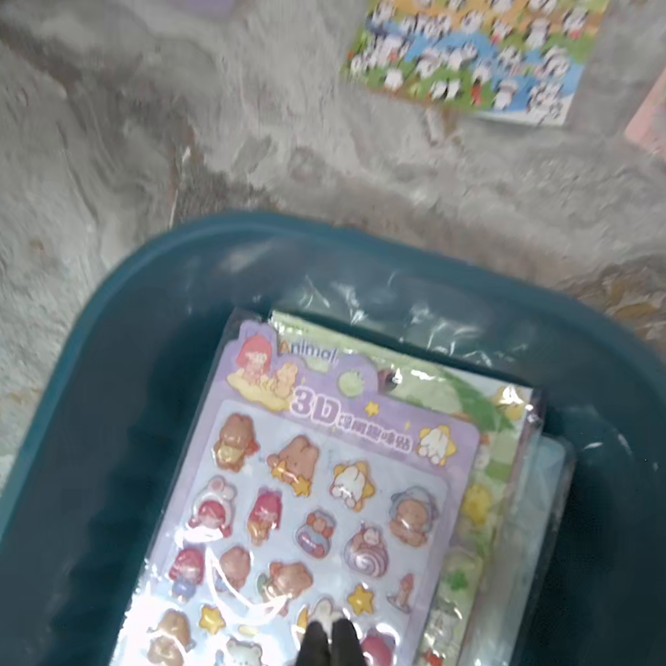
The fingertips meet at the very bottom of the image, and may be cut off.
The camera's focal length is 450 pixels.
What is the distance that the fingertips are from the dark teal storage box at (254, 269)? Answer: ~0.102 m
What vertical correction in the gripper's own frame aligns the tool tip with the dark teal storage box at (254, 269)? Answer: up: 0.057 m
